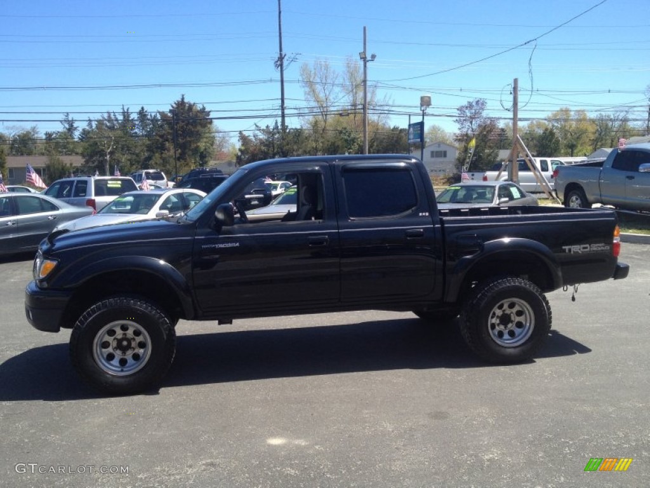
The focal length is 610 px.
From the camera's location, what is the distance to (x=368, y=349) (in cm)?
648

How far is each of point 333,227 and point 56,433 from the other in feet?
9.11

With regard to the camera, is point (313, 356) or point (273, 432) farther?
point (313, 356)

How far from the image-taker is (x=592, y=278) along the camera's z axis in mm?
6078

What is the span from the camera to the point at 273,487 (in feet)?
12.0

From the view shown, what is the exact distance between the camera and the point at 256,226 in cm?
544

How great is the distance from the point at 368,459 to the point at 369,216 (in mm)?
2394

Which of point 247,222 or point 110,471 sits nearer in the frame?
point 110,471

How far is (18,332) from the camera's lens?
735cm

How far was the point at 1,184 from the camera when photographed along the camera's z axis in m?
22.0

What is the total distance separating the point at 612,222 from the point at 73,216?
39.9 ft

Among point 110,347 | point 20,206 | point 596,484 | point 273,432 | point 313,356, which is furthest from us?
point 20,206

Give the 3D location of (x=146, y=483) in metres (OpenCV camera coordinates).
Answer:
(-1.09, 1.47, 3.73)

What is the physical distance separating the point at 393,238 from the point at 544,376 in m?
1.85

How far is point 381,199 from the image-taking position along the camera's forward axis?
18.9ft

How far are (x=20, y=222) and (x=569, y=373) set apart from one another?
11.9m

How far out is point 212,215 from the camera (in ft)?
17.8

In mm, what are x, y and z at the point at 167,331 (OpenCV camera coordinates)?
(-1359, 755, 5270)

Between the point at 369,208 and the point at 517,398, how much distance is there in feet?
6.90

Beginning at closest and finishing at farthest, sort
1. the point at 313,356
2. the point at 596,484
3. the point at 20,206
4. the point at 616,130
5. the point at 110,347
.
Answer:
the point at 596,484, the point at 110,347, the point at 313,356, the point at 20,206, the point at 616,130

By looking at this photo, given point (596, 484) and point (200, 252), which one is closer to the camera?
point (596, 484)

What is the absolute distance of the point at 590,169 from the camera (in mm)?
16359

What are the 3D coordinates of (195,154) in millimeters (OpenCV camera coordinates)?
(-13688, -9518, 64562)
